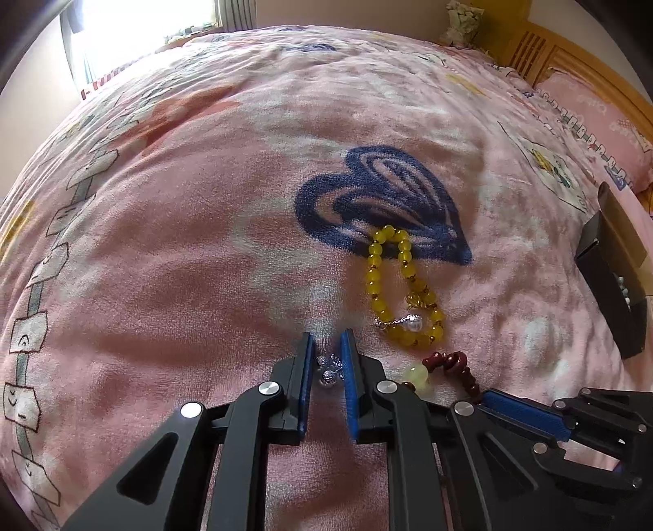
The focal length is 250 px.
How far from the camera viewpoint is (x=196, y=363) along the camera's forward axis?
0.351 feet

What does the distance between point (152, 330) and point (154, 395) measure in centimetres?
3.5

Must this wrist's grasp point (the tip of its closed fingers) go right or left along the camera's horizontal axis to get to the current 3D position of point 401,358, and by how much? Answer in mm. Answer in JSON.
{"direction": "right", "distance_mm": 39}

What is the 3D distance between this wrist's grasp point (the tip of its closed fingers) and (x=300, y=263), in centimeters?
4.6

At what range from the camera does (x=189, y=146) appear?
0.169 m

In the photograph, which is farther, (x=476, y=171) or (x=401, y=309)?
(x=476, y=171)

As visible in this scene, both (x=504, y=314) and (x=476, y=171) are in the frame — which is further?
(x=476, y=171)

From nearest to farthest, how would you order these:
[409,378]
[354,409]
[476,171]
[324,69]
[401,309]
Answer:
[354,409]
[409,378]
[401,309]
[476,171]
[324,69]

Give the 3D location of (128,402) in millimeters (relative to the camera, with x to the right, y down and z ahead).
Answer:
(-102, 63, 89)

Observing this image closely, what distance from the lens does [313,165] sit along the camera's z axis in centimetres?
16.4

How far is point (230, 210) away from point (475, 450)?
0.539 feet

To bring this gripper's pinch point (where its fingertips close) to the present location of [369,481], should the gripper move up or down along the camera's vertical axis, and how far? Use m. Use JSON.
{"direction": "down", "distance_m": 0.056}

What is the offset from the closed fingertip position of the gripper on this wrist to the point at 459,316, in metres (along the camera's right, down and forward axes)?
(0.080, -0.014, 0.002)

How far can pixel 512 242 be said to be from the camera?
0.532ft

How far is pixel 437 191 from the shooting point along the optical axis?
0.556 feet

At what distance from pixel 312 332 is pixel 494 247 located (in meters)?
0.149

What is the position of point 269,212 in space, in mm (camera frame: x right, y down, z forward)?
(-34, -41, 146)

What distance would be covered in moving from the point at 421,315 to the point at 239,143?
18.2 cm

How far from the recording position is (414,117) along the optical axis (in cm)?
21.8

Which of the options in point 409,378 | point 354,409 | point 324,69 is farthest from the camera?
point 324,69

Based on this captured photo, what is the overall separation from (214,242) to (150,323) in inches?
2.35

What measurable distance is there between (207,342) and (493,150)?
1.044ft

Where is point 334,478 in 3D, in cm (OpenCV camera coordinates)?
(0.4, 8.8, 8.7)

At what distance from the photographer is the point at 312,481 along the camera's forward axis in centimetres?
8.6

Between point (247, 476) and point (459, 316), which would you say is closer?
point (247, 476)

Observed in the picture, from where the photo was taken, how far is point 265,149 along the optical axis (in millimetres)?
169

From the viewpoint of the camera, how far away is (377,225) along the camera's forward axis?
0.494 ft
